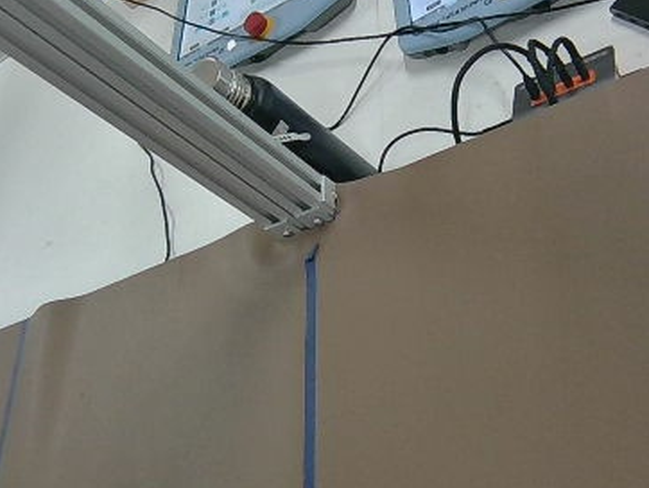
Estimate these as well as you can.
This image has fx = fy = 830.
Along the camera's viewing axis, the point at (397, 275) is 62.8 centimeters out.
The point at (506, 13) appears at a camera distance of 77.8 centimeters.
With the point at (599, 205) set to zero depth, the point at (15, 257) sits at 66.4 centimeters.
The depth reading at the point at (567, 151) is 58.1 centimeters.
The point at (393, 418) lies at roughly 57.7 centimeters from the camera.
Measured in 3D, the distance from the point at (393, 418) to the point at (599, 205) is 20.2 centimeters.
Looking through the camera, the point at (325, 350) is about 64.0 centimeters away.
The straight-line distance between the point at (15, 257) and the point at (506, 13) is 79.3 centimeters.
